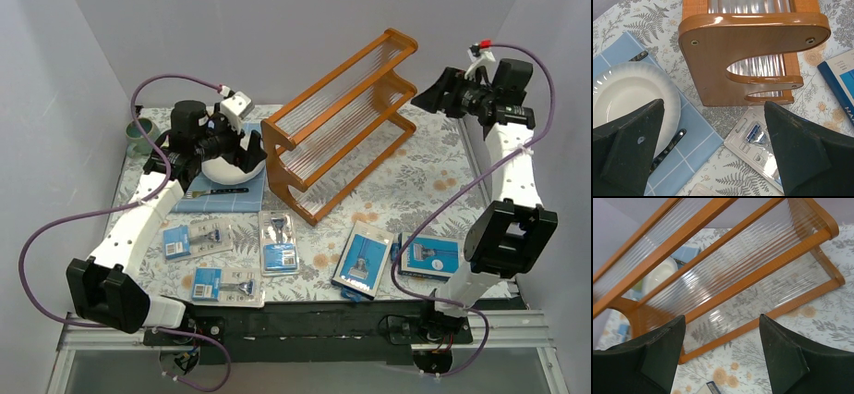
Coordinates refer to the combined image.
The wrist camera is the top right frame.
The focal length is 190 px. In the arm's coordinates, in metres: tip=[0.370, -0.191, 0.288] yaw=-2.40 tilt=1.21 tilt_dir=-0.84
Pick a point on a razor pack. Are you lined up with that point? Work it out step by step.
Razor pack: pixel (758, 143)
Spot straight below the gripper: (714, 131)
Error right in the picture ≈ 0.090 m
Error up in the picture ≈ -0.023 m
Picture right, in the arm's axes = (cos(yaw), sin(yaw)) = (cos(-2.40), sin(-2.40)) = (-0.737, -0.675)
Picture up, in the arm's axes = (-sin(yaw), cos(yaw)) = (0.675, -0.737)
Move = error right * picture right + error up * picture up = 0.090 * (-0.737, -0.675) + (-0.023) * (0.675, -0.737) = (-0.082, -0.044) m
Goal = tip + move = (0.370, -0.191) + (-0.082, -0.044) = (0.288, -0.235) m
Distance to move = sqrt((-0.082)^2 + (-0.044)^2) = 0.093 m
Lined up (within 0.02 m)? 0.093 >= 0.02, so no
